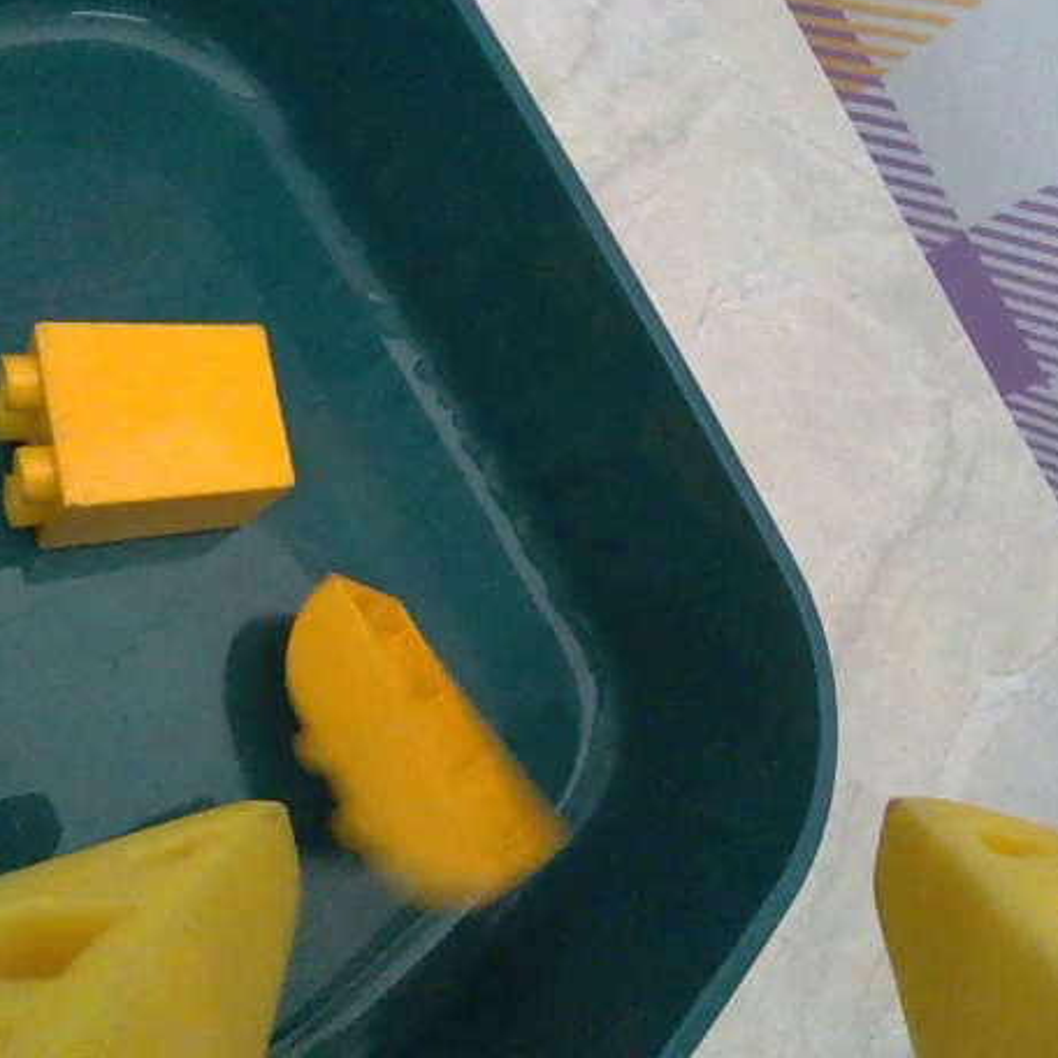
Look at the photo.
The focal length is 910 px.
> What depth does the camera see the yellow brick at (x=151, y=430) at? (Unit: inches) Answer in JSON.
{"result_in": 6.1}
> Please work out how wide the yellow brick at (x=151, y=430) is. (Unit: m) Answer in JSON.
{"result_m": 0.053}
